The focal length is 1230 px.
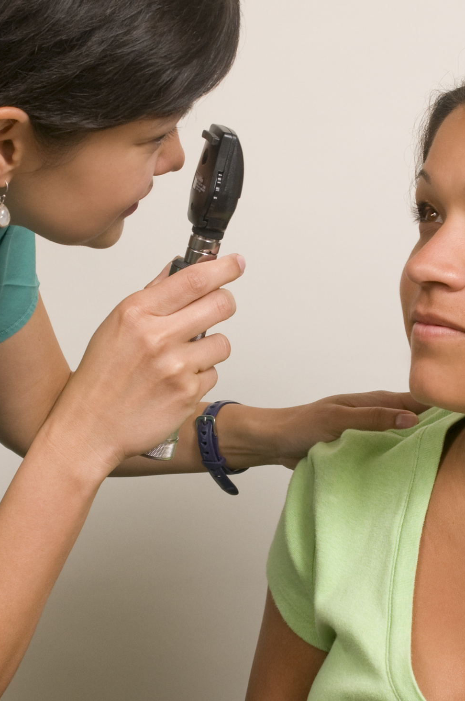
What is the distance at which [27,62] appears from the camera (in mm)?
934

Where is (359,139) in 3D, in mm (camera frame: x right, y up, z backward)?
(172, 284, -1673)

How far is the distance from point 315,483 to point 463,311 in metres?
0.26

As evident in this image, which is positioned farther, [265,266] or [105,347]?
[265,266]

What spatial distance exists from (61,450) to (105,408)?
0.16ft

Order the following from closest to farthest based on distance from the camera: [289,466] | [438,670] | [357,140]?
[438,670] → [289,466] → [357,140]

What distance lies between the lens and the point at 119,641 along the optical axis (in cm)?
185

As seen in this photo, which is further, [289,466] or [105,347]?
[289,466]

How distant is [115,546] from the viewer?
5.91 feet

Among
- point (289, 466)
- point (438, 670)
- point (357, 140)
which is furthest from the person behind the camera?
point (357, 140)

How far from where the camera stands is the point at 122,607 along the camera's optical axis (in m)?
1.83

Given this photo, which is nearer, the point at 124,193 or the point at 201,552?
the point at 124,193

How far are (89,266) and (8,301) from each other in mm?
413

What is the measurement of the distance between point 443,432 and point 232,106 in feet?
2.38

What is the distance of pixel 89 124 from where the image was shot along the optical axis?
0.96m

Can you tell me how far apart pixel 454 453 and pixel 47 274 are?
82 centimetres

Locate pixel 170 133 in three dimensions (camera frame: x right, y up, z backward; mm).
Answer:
(-52, 181, -1039)

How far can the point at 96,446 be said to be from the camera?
3.29 feet

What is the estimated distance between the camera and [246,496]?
70.0 inches

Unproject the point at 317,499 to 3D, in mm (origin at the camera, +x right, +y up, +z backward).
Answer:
(77, -134, -1106)

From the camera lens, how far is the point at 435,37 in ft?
5.35

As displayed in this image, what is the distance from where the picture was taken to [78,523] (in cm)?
101

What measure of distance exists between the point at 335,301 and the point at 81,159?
2.52ft
